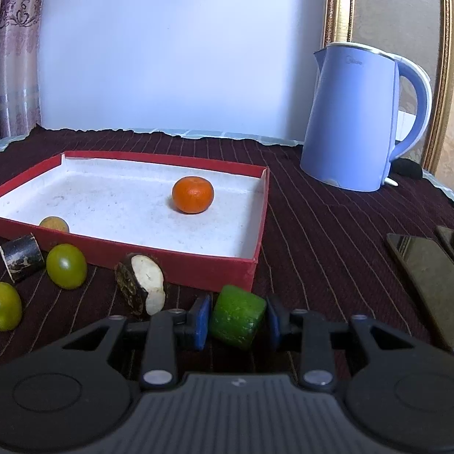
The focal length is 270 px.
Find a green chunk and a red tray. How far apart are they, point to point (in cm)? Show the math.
Green chunk: at (237, 321), depth ≈ 12.1 cm
Red tray: at (188, 262), depth ≈ 17.2 cm
Gap across the image ≈ 3.8 cm
Depth gap = 17.2 - 12.1 = 5.1 cm
Total distance = √(gap across the image² + depth gap²) = √(3.8² + 5.1²) = 6.4 cm
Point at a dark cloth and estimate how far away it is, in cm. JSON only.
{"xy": [320, 249], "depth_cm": 24.2}
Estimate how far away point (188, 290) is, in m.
0.19
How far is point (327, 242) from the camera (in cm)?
25.4
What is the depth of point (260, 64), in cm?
72.5
